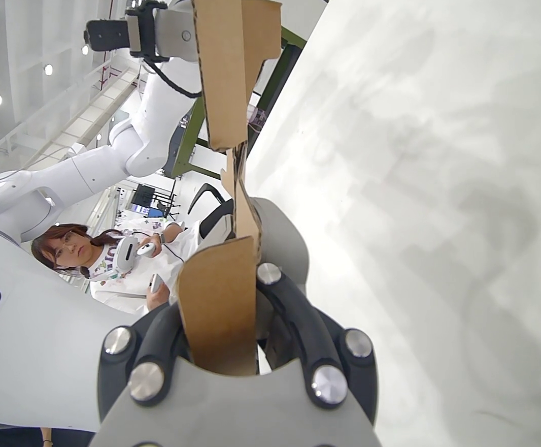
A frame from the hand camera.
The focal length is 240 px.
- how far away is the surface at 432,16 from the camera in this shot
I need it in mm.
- about 239 millimetres
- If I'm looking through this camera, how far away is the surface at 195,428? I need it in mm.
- about 51 millimetres
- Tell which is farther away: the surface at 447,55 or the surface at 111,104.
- the surface at 111,104
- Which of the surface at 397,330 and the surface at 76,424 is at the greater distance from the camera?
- the surface at 76,424
